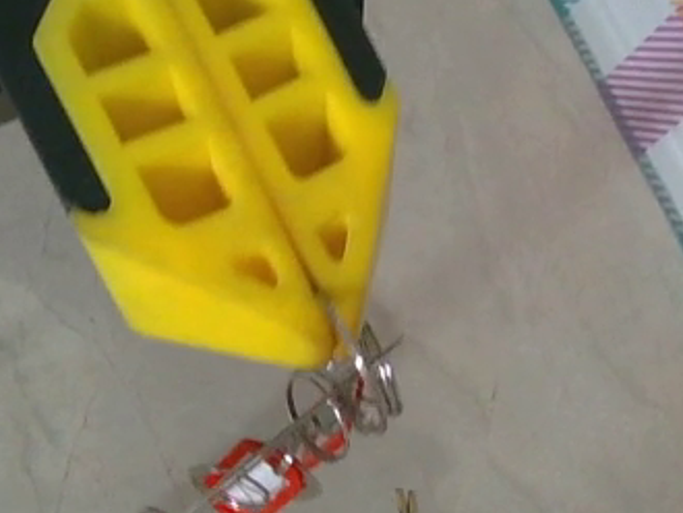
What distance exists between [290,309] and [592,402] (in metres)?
0.416

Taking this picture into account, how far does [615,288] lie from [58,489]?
398 mm

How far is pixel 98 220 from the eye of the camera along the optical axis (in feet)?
0.363

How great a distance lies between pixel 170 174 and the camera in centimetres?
11.6

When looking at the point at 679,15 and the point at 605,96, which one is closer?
the point at 679,15

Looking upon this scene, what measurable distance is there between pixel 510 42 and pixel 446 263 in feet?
0.916

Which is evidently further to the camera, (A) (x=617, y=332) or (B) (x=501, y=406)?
(A) (x=617, y=332)

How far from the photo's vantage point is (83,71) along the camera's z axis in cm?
11.4

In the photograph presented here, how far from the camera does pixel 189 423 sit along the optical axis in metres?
0.359

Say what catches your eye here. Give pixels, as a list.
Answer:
- keyring [344,394]

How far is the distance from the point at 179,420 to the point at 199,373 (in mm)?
26

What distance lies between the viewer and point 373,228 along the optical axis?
11.9cm

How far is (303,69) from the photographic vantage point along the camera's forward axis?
4.86 inches

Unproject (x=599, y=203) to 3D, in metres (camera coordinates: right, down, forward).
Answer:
(0.199, -0.040, 0.616)

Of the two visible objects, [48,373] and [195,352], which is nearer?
[48,373]

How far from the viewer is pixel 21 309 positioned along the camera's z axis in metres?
0.354

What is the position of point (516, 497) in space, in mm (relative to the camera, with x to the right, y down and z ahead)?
(93, 128, 420)

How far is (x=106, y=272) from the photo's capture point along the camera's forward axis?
11.7 centimetres
